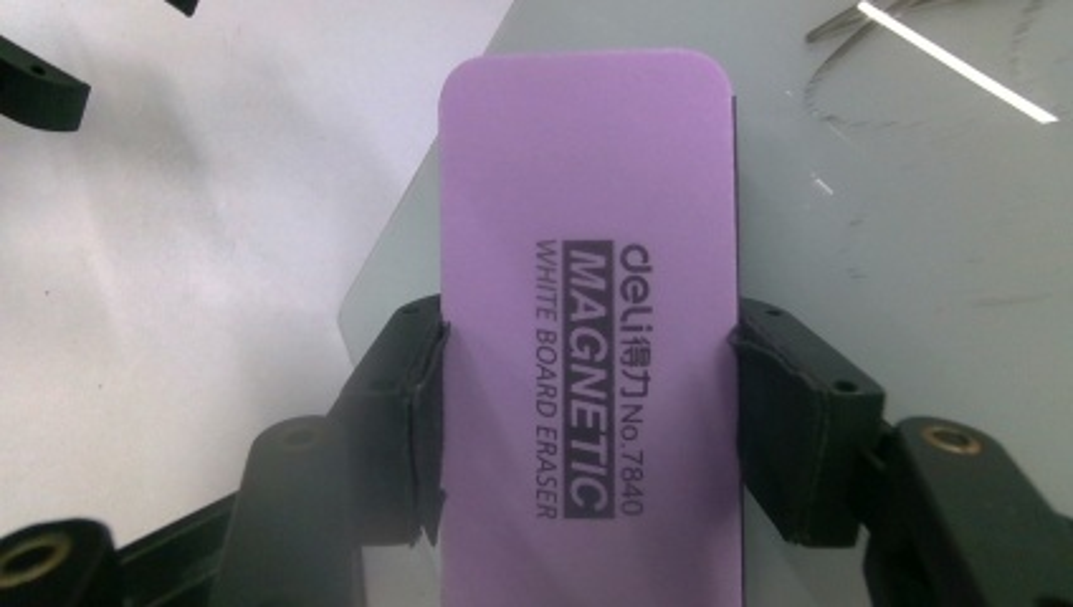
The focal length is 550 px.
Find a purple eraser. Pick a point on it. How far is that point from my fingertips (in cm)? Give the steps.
Where the fingertips would meet: pixel (578, 345), depth ≈ 11.2 cm
Purple eraser: pixel (593, 486), depth ≈ 8.9 cm
Ahead = object depth - fingertip depth = 8.9 - 11.2 = -2.3 cm
Right of the fingertips ≈ 0.1 cm
Down from the fingertips ≈ 2.1 cm
Distance = √(ahead² + right² + down²) = √((-2.3)² + 0.1² + 2.1²) = 3.1 cm
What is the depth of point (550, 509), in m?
0.09
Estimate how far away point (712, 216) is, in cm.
8.8
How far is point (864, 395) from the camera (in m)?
0.07
